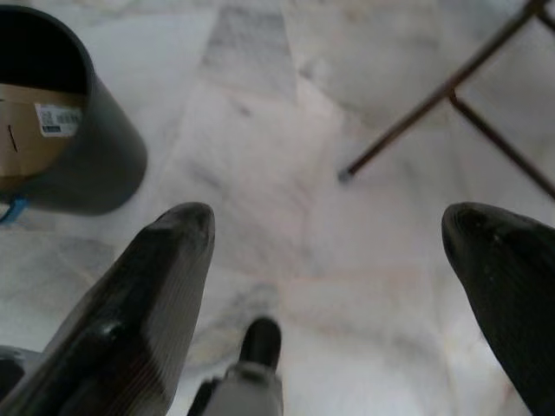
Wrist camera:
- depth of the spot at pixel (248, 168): 0.71 meters
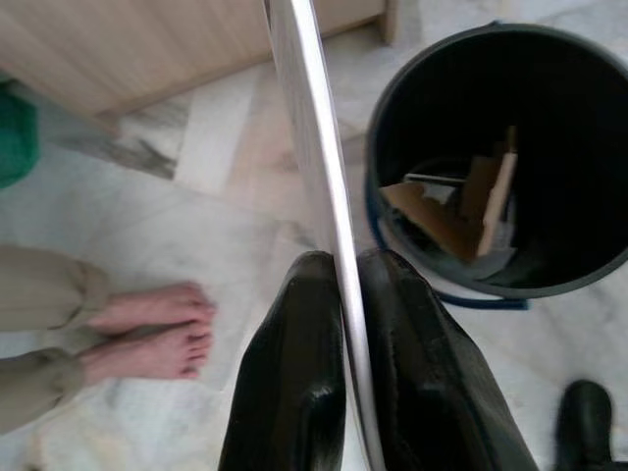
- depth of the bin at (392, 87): 0.42 meters
